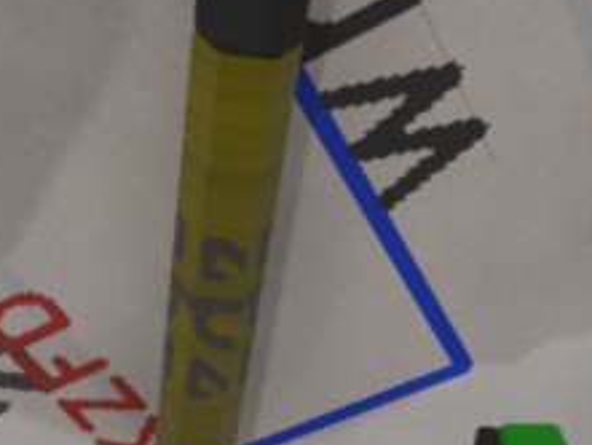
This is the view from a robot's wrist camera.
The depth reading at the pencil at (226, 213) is 98 mm.
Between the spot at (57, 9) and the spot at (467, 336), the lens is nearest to the spot at (57, 9).
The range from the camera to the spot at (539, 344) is 123 mm.
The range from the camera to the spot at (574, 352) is 124 mm.
